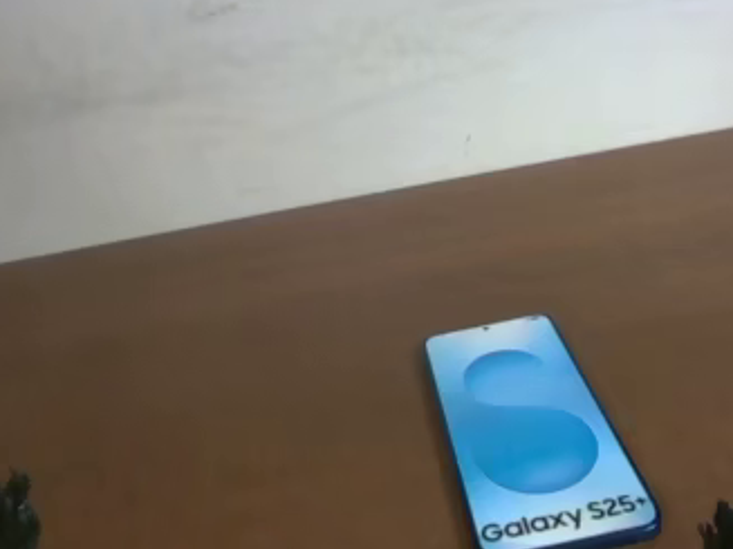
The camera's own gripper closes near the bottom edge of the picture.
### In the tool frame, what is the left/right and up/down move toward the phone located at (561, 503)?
2.9 inches right / 5.8 inches down

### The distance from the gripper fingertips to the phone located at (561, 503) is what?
~9.1 inches

